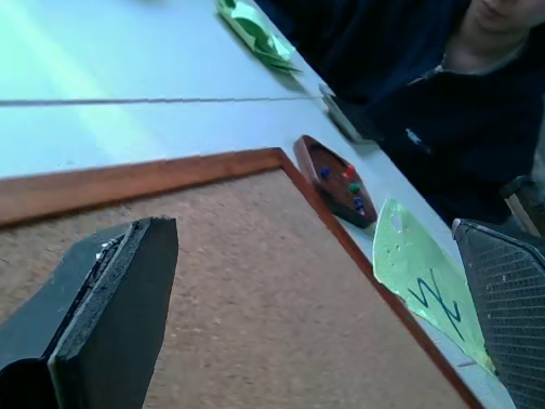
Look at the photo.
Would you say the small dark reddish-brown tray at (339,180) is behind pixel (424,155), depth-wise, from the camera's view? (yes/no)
No.
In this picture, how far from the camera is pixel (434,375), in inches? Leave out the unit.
11.8
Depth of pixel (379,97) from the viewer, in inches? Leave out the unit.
27.9
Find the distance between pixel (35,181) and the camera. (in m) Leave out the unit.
0.162
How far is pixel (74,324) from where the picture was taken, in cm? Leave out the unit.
6.0
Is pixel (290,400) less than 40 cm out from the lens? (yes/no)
Yes.
